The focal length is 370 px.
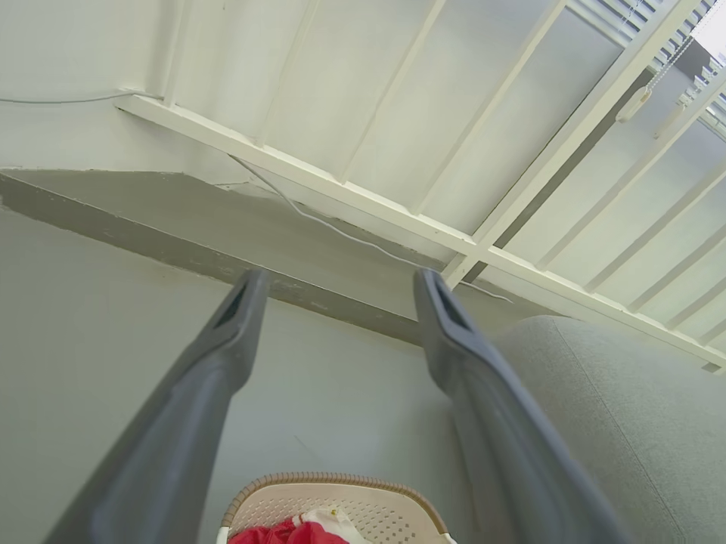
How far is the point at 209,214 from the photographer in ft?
2.61

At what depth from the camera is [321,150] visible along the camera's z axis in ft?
3.24

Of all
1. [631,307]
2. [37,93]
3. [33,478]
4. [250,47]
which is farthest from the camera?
[631,307]

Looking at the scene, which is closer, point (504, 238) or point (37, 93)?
point (37, 93)

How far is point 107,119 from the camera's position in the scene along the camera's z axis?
0.65 metres

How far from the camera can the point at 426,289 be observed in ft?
0.31

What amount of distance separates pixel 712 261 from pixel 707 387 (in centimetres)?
60.3

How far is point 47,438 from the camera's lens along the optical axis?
42.4cm

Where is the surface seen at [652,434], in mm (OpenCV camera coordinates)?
(375, 211, 507)

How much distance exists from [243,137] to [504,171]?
0.73m

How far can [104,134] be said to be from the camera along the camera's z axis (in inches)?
26.11

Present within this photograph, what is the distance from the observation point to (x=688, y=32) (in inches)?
28.64

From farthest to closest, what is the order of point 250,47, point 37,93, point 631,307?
point 631,307
point 250,47
point 37,93

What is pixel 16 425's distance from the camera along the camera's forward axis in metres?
0.41

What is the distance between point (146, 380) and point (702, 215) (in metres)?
1.32

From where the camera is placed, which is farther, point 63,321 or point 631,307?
point 631,307

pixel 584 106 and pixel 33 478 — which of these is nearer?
pixel 33 478

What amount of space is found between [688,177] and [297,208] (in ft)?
3.20

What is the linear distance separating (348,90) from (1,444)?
921 mm

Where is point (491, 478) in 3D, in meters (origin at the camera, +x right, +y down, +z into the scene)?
(0.021, 0.035, 0.064)

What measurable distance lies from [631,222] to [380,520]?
3.141ft

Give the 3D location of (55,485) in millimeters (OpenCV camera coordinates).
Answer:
(-363, 256, 398)

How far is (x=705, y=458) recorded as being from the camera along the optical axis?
50.2cm
